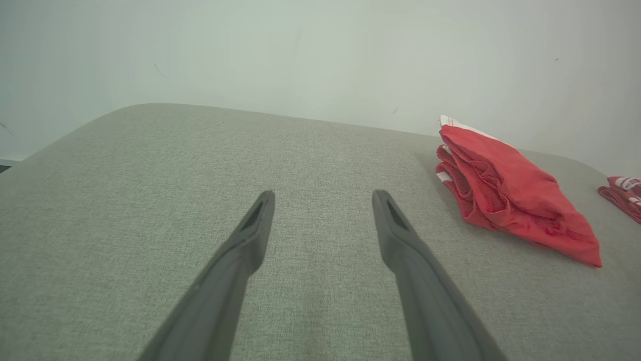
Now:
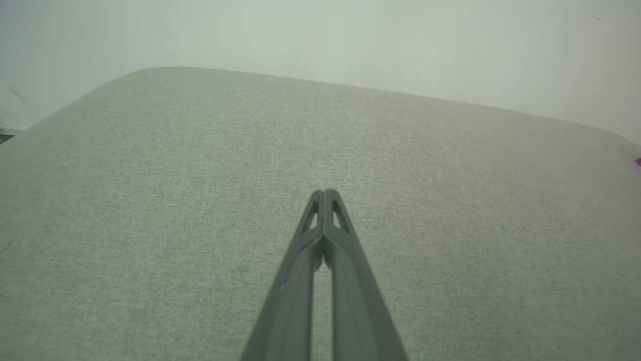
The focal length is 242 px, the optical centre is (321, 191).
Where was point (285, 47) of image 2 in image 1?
[271, 85]
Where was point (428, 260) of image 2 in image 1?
[396, 297]
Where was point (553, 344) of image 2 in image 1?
out of view
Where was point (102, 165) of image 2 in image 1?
[88, 208]
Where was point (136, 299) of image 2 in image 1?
[115, 343]
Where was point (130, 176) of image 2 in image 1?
[114, 218]
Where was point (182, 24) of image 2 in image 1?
[172, 63]
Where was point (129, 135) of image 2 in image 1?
[115, 176]
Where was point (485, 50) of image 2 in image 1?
[455, 88]
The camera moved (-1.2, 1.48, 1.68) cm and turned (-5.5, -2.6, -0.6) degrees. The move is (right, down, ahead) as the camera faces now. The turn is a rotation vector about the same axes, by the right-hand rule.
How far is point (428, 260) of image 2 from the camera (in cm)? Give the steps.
Same point in image 1: (396, 297)
Lens distortion: small
Without the rotation = (396, 297) rotated by (5.5, 2.6, 0.6) degrees = (404, 272)
Parallax in x = 404 − 428 = -24 px
Pixels from centre = 404 − 321 = 83 px
Depth = (focal length × move right − pixels from centre × move ahead) / parallax = (242 × (-1.2) − 83 × 1.68) / (-24) = (-290.4 − 139.44) / (-24) = -429.84 / (-24) = 17.9 cm
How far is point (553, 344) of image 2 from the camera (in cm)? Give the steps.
Same point in image 1: out of view, so can't triangulate
Depth by eye ≈ 15.2 cm
